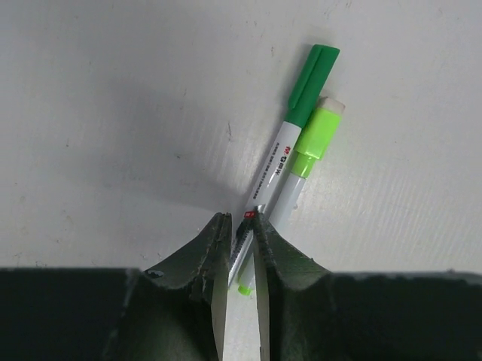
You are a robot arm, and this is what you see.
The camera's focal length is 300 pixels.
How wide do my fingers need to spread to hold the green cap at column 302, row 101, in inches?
0.5 in

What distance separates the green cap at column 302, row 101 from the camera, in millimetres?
143 mm

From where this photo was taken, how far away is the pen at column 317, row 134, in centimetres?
14.5 cm

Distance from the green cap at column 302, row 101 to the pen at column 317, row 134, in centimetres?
1.8 cm

